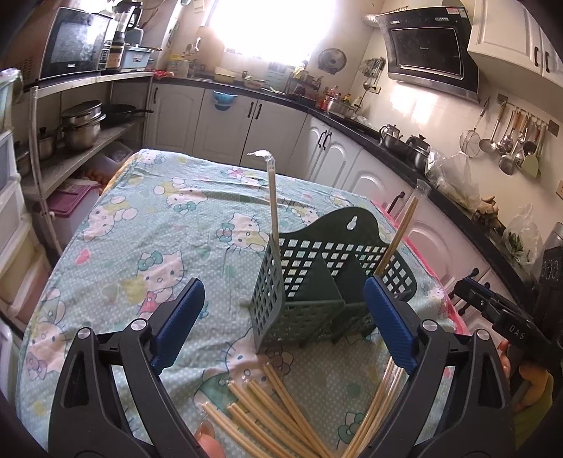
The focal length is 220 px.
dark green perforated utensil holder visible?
yes
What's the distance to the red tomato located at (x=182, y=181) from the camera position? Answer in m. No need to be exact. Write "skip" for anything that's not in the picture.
skip
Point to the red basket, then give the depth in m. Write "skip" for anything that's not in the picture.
skip
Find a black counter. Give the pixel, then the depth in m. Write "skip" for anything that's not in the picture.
(x=352, y=123), 1.2 m
